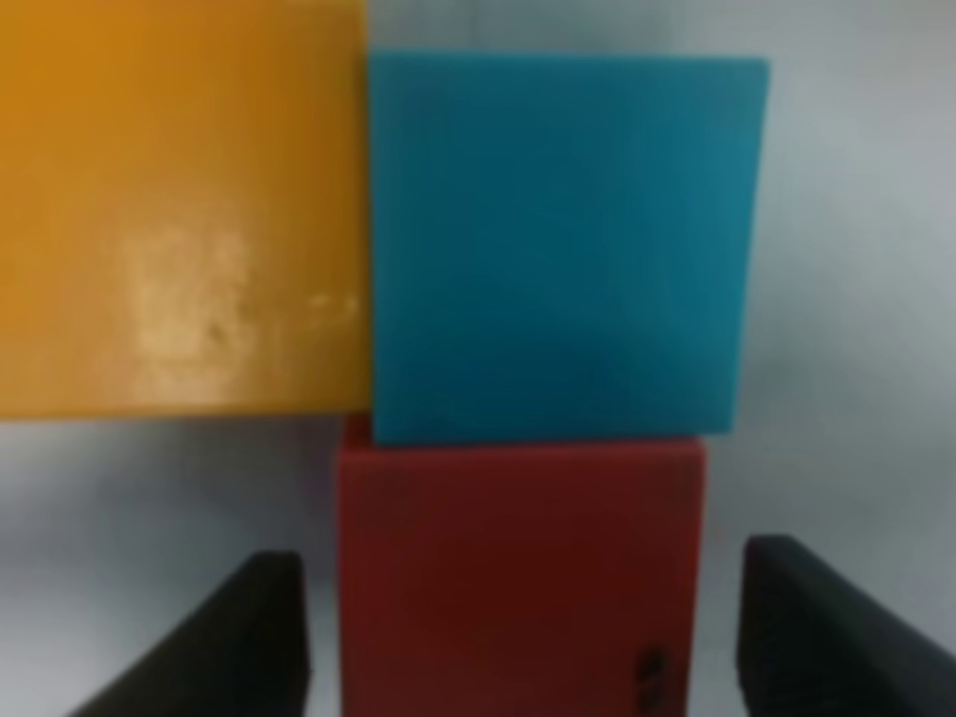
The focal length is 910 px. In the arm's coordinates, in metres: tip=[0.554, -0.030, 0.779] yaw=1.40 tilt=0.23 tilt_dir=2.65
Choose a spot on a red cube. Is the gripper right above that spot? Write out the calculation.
Red cube: at (516, 574)
Spot straight below the gripper: (500, 586)
Error right in the image ~ -0.001 m
Error up in the image ~ 0.009 m
Image right, in the arm's axes = (cos(yaw), sin(yaw)) = (cos(1.40), sin(1.40)) = (0.170, 0.985)
Image up, in the arm's axes = (-sin(yaw), cos(yaw)) = (-0.985, 0.170)
Move = error right * image right + error up * image up = -0.001 * (0.170, 0.985) + 0.009 * (-0.985, 0.170) = (-0.009, 0.001) m
New position = tip + move = (0.554, -0.030) + (-0.009, 0.001) = (0.545, -0.029) m
Length of the move = sqrt((-0.009)**2 + 0.001**2) = 0.009 m
Lined up (within 0.02 m)? 0.009 < 0.02, so yes
